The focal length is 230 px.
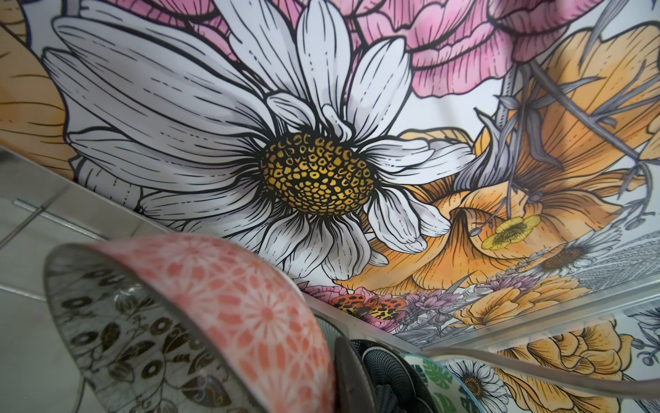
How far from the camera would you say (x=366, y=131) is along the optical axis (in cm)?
17.8

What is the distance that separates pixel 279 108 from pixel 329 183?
2.90 inches

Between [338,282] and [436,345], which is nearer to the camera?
[338,282]

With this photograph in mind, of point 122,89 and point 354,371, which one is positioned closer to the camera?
point 354,371

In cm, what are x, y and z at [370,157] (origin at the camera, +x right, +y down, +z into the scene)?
(3.9, -4.8, 19.4)

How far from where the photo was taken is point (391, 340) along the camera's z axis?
19.04 inches

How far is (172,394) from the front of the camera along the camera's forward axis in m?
0.12

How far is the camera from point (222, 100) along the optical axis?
6.05 inches

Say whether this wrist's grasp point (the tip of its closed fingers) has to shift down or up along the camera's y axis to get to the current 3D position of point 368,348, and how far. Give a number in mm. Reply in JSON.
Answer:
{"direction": "down", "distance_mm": 48}

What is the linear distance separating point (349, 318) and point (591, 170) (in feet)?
1.13

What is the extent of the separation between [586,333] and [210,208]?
2.278 ft

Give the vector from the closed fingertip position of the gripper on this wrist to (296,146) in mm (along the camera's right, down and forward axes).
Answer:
(-20, -103, 87)

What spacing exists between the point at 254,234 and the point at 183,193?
2.97 inches

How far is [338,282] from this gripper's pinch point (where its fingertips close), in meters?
0.24

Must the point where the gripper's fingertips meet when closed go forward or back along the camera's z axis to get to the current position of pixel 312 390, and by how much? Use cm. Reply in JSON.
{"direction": "back", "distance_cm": 3.2}

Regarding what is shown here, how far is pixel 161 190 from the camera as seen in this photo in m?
0.20

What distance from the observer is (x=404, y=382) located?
0.18 m

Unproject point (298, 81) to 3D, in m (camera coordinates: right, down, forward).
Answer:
(-0.016, -0.084, 0.150)

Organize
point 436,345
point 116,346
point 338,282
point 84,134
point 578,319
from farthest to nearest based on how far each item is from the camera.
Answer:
point 436,345 > point 578,319 > point 338,282 > point 84,134 > point 116,346

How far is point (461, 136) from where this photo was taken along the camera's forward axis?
0.19 metres

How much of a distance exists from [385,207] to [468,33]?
0.14 metres

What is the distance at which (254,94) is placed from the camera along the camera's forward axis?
0.15 metres

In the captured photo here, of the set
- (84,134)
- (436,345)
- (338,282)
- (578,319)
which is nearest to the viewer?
(84,134)

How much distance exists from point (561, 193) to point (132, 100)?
395 millimetres

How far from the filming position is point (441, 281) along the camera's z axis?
1.176 ft

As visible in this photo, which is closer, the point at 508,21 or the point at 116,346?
the point at 116,346

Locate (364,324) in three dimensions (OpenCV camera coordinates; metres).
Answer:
(0.076, 0.184, 0.429)
